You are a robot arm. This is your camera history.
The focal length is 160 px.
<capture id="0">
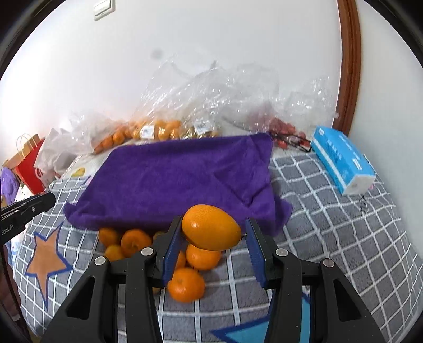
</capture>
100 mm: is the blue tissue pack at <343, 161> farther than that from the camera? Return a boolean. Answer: true
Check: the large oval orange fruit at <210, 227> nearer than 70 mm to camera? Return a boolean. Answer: false
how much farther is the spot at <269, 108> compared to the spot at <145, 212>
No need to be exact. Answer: about 84 mm
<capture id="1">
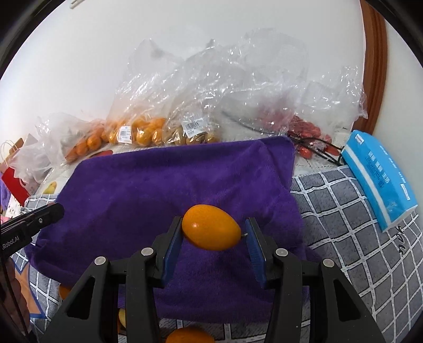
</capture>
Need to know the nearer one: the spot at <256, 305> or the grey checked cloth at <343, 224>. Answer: the spot at <256, 305>
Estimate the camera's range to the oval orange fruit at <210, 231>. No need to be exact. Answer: about 100 mm
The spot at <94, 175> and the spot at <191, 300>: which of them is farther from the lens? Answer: the spot at <94, 175>
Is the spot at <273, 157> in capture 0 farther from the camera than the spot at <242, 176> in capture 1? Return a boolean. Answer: true
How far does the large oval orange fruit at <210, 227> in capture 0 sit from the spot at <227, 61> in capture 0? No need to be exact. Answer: about 461 mm
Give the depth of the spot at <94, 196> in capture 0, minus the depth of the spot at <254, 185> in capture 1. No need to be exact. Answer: 53 mm
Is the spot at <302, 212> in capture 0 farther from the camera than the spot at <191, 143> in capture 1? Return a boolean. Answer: false
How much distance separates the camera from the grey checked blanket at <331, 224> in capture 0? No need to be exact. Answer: about 192 mm
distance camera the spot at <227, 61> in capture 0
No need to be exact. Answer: about 376 mm
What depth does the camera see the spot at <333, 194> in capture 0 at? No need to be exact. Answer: about 229 mm
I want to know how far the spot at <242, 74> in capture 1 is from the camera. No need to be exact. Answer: about 199 mm
